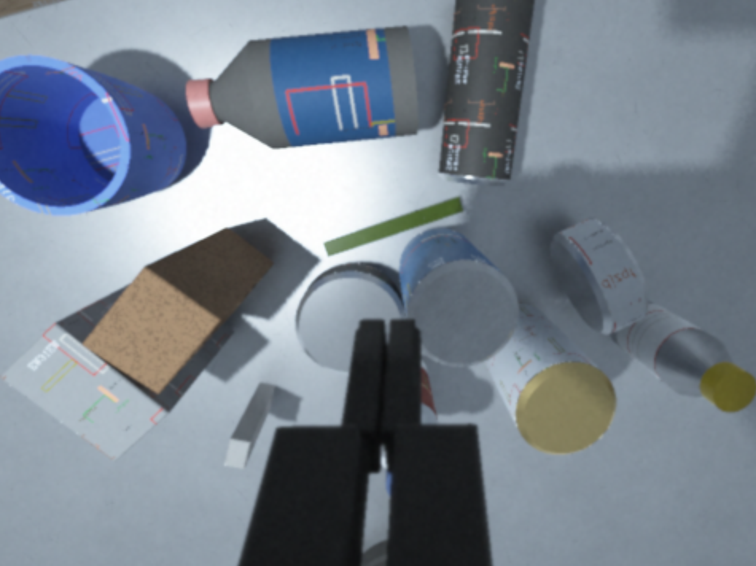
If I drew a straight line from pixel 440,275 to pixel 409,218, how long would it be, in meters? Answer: approx. 0.117 m
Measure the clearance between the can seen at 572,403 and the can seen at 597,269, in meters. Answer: approx. 0.021 m
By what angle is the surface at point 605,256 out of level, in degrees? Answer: approx. 38 deg
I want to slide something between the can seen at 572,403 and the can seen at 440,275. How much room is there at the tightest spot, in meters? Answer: approx. 0.028 m
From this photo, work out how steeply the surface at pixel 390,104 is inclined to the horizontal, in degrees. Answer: approx. 27 deg
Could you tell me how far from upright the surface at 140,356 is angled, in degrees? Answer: approx. 90 deg
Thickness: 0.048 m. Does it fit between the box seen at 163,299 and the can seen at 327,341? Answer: no
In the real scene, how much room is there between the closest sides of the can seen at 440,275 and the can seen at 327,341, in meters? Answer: approx. 0.005 m
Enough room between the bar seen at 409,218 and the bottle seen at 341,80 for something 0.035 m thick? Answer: yes
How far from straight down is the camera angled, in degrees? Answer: approx. 16 deg
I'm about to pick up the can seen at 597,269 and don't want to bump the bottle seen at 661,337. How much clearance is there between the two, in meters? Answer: approx. 0.016 m
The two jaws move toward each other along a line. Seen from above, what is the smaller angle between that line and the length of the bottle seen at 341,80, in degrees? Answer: approx. 5 deg
